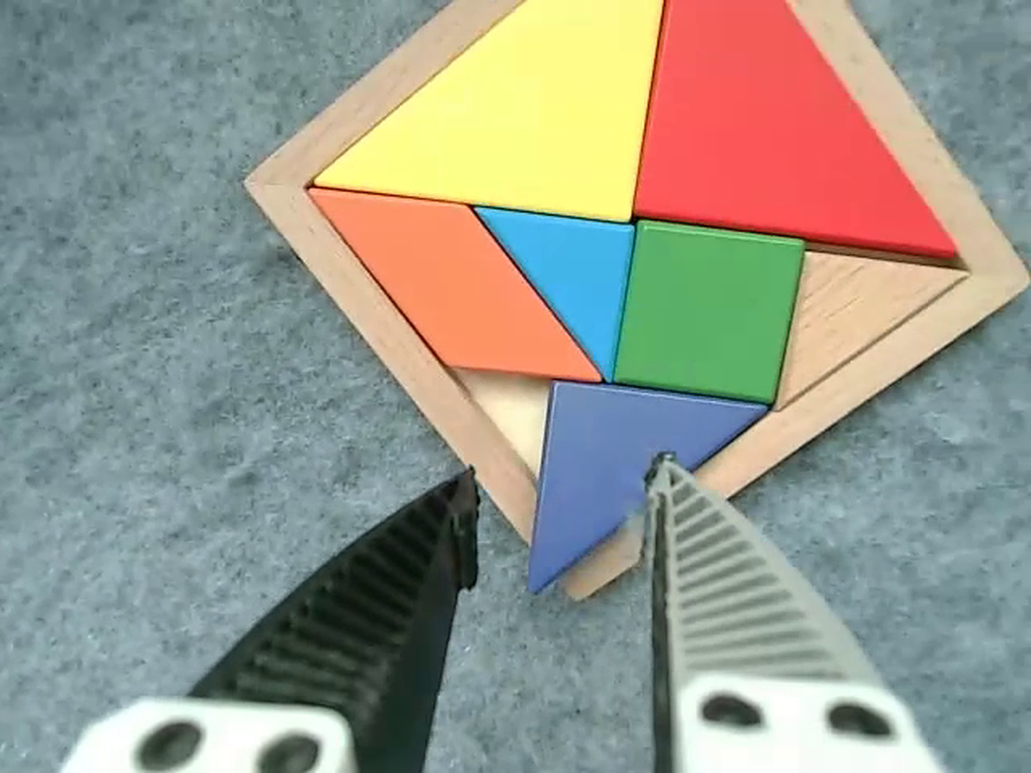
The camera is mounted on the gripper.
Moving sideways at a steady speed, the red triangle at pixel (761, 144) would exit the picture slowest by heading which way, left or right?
left
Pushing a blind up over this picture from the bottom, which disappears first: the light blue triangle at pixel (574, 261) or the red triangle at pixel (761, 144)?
the light blue triangle
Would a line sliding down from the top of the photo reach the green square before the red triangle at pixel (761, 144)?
no
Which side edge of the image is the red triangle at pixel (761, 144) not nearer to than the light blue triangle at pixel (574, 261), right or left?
left
